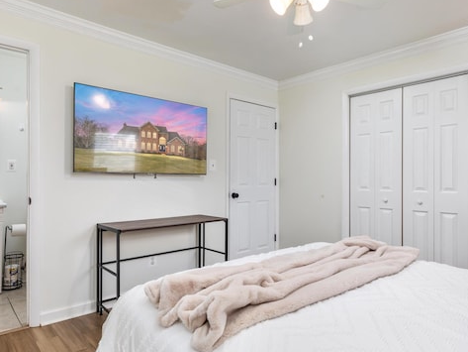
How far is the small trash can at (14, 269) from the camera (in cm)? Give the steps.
Endpoints: (14, 252), (12, 289)
True size ~ 37.5 cm
Size in the image = sqrt((14 - 12)**2 + (289 - 252)**2) = 37 px
Focal length ~ 330 px
Distance from the camera = focal length * true size / size in the image = 330 * 37.5 / 37 = 334.5 cm
